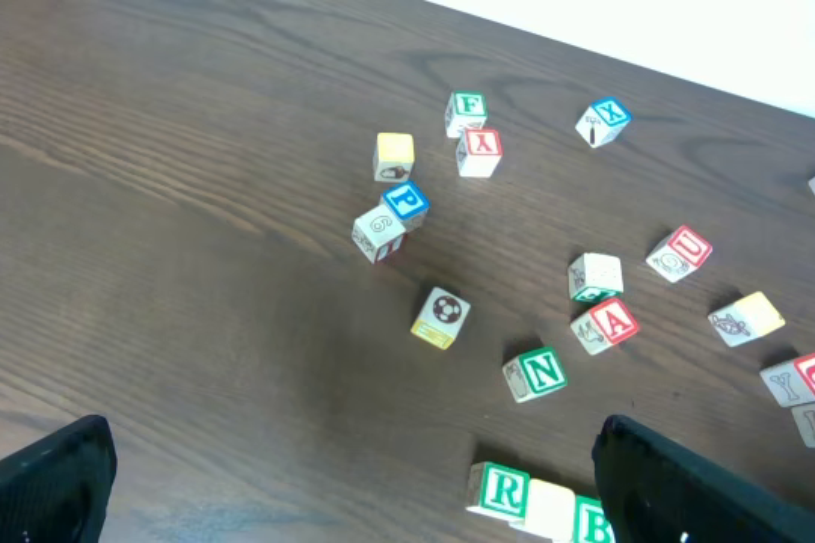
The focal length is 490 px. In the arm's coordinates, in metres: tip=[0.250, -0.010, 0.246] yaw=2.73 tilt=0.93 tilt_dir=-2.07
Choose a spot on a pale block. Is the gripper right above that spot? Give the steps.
Pale block: pixel (396, 144)
Spot straight below the gripper: (304, 496)
Offset right in the picture ~ 0.064 m
Offset up in the picture ~ 0.273 m
Picture right, in the arm's axes = (cos(yaw), sin(yaw)) = (cos(2.73), sin(2.73)) = (-0.916, 0.400)
Picture up, in the arm's axes = (-sin(yaw), cos(yaw)) = (-0.400, -0.916)
Move = offset right * picture right + offset up * picture up = 0.064 * (-0.916, 0.400) + 0.273 * (-0.400, -0.916) = (-0.168, -0.224) m
Target = tip + move = (0.250, -0.010) + (-0.168, -0.224) = (0.082, -0.234) m
Length of the move = sqrt((-0.168)**2 + (-0.224)**2) = 0.280 m
Lined up (within 0.02 m)? 0.280 >= 0.02, so no
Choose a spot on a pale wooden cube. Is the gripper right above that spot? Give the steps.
Pale wooden cube: pixel (747, 319)
Spot straight below the gripper: (304, 496)
Offset right in the picture ~ 0.336 m
Offset up in the picture ~ 0.126 m
Picture right, in the arm's axes = (cos(yaw), sin(yaw)) = (cos(2.73), sin(2.73)) = (-0.916, 0.400)
Picture up, in the arm's axes = (-sin(yaw), cos(yaw)) = (-0.400, -0.916)
Move = offset right * picture right + offset up * picture up = 0.336 * (-0.916, 0.400) + 0.126 * (-0.400, -0.916) = (-0.358, 0.019) m
Target = tip + move = (0.250, -0.010) + (-0.358, 0.019) = (-0.108, 0.009) m
Length of the move = sqrt((-0.358)**2 + 0.019**2) = 0.359 m
Lined up (within 0.02 m)? 0.359 >= 0.02, so no
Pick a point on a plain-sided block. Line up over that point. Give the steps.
Plain-sided block: pixel (593, 270)
Spot straight below the gripper: (304, 496)
Offset right in the picture ~ 0.218 m
Offset up in the picture ~ 0.162 m
Picture right, in the arm's axes = (cos(yaw), sin(yaw)) = (cos(2.73), sin(2.73)) = (-0.916, 0.400)
Picture up, in the arm's axes = (-sin(yaw), cos(yaw)) = (-0.400, -0.916)
Move = offset right * picture right + offset up * picture up = 0.218 * (-0.916, 0.400) + 0.162 * (-0.400, -0.916) = (-0.264, -0.061) m
Target = tip + move = (0.250, -0.010) + (-0.264, -0.061) = (-0.014, -0.071) m
Length of the move = sqrt((-0.264)**2 + (-0.061)**2) = 0.271 m
Lined up already (within 0.02 m)? 0.271 >= 0.02, so no
